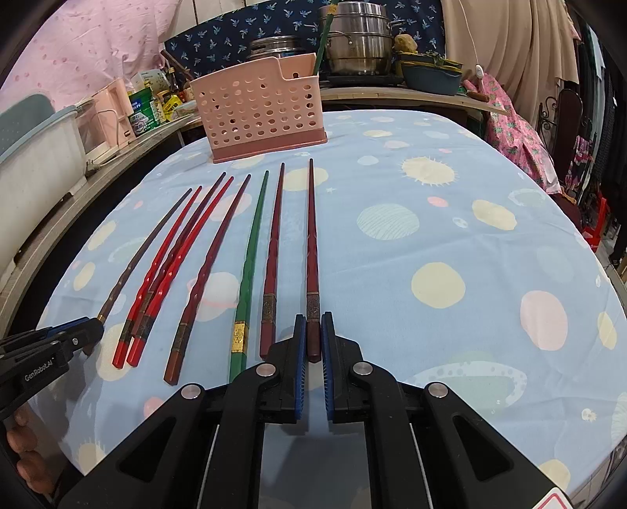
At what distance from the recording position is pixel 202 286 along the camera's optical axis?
159mm

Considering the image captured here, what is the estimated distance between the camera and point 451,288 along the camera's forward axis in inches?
5.17

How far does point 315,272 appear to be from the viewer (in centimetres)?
15.5

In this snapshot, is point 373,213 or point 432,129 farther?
point 432,129

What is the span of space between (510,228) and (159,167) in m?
0.598

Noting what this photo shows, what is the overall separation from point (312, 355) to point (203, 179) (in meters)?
0.294

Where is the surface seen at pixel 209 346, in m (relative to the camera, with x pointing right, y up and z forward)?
(-0.062, -0.049, 0.128)

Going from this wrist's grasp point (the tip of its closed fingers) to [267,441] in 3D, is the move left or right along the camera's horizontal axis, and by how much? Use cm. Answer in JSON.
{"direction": "left", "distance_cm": 2.3}

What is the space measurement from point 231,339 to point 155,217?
0.218 meters

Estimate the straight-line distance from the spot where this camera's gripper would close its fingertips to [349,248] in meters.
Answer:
0.065

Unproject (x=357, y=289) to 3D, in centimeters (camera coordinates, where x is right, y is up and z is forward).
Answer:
(2.6, -1.5, 14.3)

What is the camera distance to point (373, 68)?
652 millimetres

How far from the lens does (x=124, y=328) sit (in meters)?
0.138

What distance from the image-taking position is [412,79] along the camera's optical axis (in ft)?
2.015

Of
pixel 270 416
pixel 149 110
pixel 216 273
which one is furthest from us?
pixel 149 110

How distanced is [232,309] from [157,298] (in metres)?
0.067

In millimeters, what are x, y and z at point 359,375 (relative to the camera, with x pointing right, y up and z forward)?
(14, -35, 69)

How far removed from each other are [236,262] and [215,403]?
12.5 cm

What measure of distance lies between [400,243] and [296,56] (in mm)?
333

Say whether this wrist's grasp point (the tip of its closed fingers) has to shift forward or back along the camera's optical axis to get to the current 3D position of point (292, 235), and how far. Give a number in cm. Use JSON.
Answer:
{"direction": "forward", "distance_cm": 5.7}

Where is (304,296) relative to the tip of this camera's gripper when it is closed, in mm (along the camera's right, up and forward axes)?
(-8, 17, 16)

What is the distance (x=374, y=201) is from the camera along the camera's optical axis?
20.3cm

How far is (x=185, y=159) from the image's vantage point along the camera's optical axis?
0.410 meters

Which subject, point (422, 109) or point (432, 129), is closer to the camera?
point (432, 129)

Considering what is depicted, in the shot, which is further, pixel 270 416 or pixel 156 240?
pixel 156 240

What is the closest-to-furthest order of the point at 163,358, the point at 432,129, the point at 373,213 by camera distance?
the point at 163,358 → the point at 373,213 → the point at 432,129

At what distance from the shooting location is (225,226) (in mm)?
204
